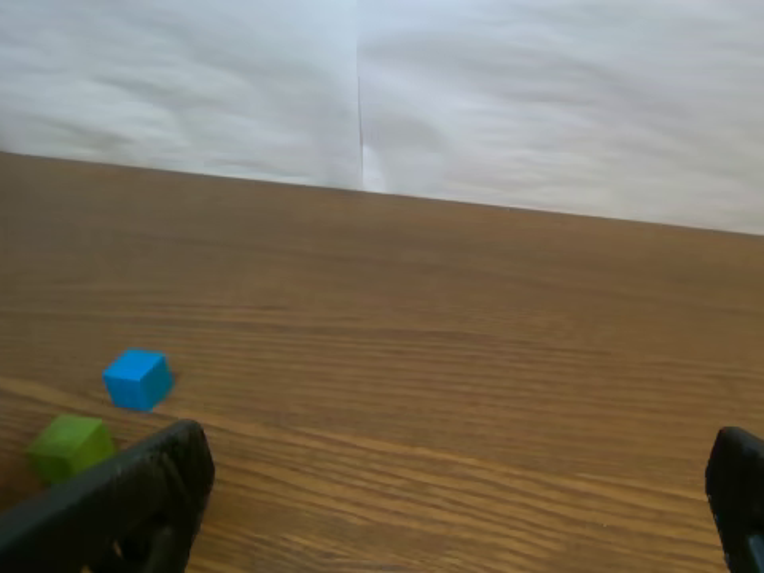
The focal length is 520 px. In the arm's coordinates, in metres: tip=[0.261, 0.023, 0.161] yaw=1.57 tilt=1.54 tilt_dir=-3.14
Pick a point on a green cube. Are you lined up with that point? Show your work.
Green cube: pixel (70, 446)
Spot straight below the gripper: below the picture
Offset right in the picture ≈ -0.199 m
Offset up in the picture ≈ 0.119 m
Picture right, in the arm's axes = (cos(yaw), sin(yaw)) = (cos(1.57), sin(1.57)) = (0.001, 1.000)
Picture up, in the arm's axes = (-sin(yaw), cos(yaw)) = (-1.000, 0.001)
Move = offset right * picture right + offset up * picture up = -0.199 * (0.001, 1.000) + 0.119 * (-1.000, 0.001) = (-0.119, -0.199) m
Target = tip + move = (0.261, 0.023) + (-0.119, -0.199) = (0.142, -0.176) m
Distance to move = sqrt((-0.119)^2 + (-0.199)^2) = 0.232 m
Lined up (within 0.02 m)? 0.232 >= 0.02, so no
